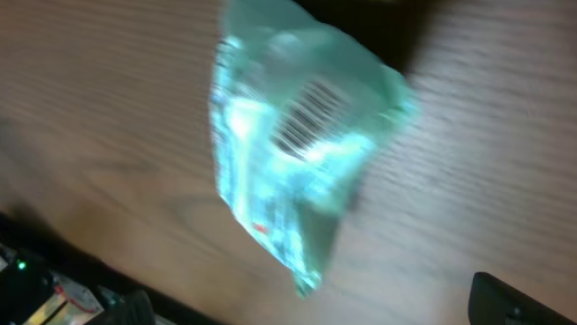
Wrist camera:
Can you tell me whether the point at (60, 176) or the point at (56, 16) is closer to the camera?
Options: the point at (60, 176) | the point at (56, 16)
the point at (56, 16)
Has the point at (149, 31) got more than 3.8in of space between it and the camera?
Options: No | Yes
Yes
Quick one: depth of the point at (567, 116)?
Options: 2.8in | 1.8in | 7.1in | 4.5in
4.5in
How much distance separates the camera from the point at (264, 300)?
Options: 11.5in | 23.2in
11.5in
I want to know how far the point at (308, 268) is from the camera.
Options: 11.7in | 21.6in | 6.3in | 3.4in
6.3in
